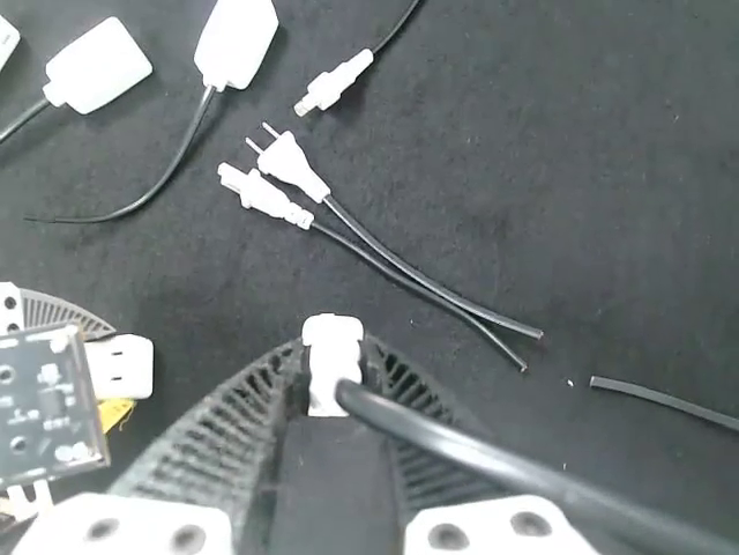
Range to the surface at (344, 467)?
24.1 centimeters

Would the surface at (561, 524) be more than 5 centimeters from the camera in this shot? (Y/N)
Y

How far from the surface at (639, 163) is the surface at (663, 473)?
14.7 centimeters

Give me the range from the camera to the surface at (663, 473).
23.5 centimeters

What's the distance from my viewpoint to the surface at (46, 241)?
27.2 centimeters

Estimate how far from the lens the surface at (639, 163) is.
26.1 centimeters

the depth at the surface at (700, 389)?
24.0 centimeters

